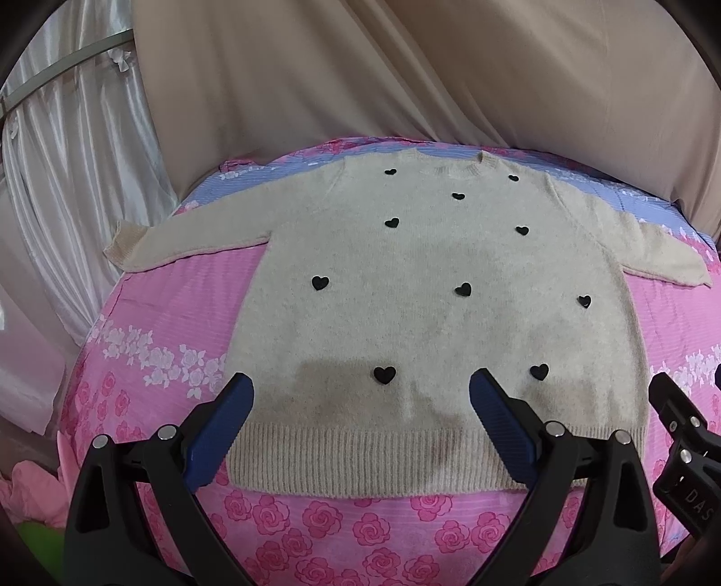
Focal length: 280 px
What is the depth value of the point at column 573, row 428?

~17.4 centimetres

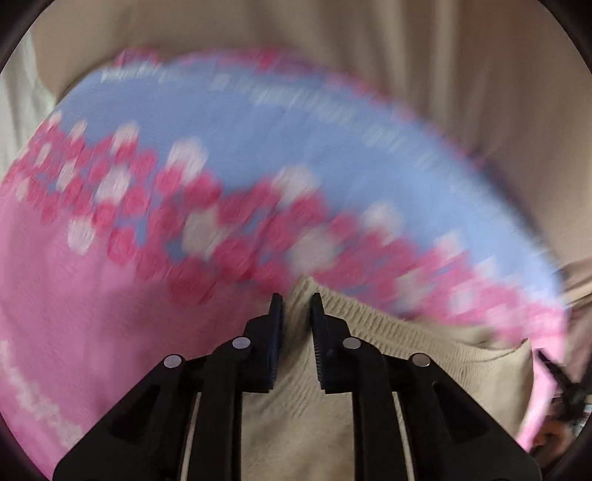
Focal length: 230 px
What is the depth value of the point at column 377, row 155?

~24.1 centimetres

